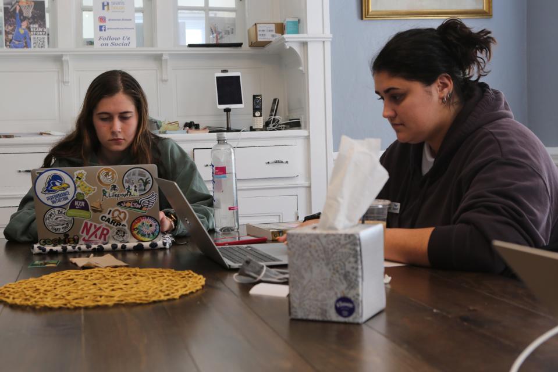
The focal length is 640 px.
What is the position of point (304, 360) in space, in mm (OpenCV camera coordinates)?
(26, 181, 665)

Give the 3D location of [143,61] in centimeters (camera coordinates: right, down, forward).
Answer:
(-80, -74, 379)

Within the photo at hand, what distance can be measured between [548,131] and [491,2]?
2.73 feet

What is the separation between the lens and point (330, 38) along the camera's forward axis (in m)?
3.48

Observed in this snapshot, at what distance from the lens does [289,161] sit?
3438 mm

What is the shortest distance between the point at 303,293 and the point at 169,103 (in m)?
3.16

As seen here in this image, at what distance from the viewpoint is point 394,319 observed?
795 mm

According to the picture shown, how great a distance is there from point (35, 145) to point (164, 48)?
945mm

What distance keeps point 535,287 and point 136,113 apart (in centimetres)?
170

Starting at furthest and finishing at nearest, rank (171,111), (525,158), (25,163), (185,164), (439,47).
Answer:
(171,111) > (25,163) > (185,164) > (439,47) > (525,158)

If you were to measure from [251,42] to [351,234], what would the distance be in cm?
318

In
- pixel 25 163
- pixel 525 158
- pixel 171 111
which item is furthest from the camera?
pixel 171 111

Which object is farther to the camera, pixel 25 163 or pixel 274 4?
pixel 274 4

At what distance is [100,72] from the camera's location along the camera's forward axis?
12.3 feet

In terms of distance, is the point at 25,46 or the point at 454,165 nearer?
the point at 454,165

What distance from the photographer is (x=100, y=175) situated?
1456 mm

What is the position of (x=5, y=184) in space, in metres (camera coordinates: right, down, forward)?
(-1.38, -0.01, 3.23)

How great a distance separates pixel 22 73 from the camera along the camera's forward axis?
3674 millimetres

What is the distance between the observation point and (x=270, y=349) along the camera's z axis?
706 mm

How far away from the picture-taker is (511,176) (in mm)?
1237

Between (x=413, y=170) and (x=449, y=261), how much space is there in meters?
0.58

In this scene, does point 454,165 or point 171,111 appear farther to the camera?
point 171,111

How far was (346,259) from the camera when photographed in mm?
762
